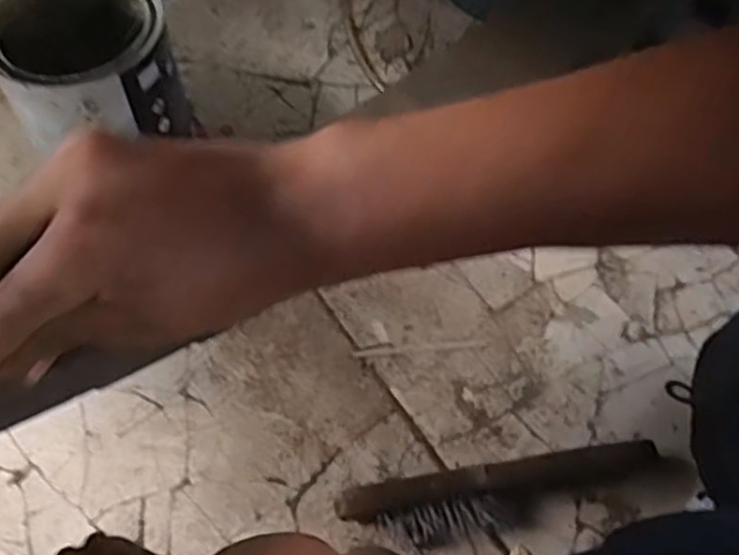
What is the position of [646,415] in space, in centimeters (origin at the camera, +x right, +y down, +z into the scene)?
(21.7, 10.9, 57.9)

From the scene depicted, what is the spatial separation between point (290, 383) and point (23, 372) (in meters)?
0.34

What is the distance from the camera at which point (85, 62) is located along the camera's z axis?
66.3 cm

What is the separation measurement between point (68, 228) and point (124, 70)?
387mm

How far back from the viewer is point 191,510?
54.2cm

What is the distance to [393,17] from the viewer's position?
80.2 centimetres

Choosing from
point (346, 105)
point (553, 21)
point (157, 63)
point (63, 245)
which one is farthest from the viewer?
point (346, 105)

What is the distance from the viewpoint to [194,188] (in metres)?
0.25

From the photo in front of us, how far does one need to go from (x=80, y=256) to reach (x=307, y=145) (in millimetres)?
93

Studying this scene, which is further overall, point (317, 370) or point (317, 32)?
point (317, 32)

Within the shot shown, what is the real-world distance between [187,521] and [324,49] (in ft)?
1.64

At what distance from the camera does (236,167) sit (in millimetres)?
263

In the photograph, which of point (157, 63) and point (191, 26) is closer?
point (157, 63)

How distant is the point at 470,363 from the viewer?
1.994ft

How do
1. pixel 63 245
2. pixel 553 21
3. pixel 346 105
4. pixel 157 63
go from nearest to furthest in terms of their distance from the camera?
pixel 63 245, pixel 553 21, pixel 157 63, pixel 346 105

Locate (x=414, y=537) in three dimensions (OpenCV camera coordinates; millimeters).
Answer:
(32, 190, 527)

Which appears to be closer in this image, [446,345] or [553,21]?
[553,21]

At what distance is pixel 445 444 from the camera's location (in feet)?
1.87

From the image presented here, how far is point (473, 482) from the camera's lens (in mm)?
529

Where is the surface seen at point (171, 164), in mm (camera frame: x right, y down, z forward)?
(-70, -40, 251)

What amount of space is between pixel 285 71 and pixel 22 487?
0.47 m

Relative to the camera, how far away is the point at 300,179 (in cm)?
26.2
